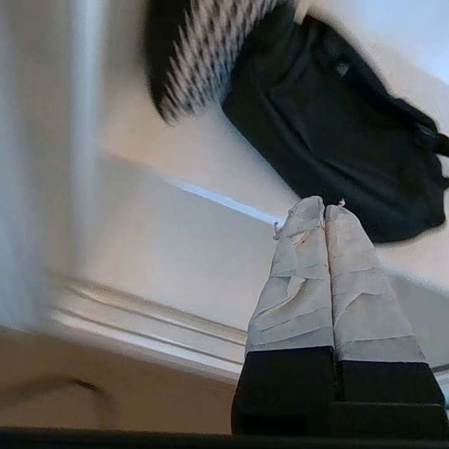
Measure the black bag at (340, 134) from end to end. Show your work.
True span ≈ 32.6 cm
Edge pixels: (243, 46), (439, 224)
Span in the image = √((439 − 243)² + (224 − 46)²) = 265 px
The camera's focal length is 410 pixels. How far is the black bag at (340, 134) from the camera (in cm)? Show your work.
Distance = focal length × true span ÷ span in the image = 410 × 32.6 ÷ 265 = 50.4 cm
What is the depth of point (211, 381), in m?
0.915
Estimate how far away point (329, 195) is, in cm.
46.7
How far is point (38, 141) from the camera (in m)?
0.353
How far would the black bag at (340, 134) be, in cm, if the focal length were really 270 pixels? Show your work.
Distance = focal length × true span ÷ span in the image = 270 × 32.6 ÷ 265 = 33.2 cm
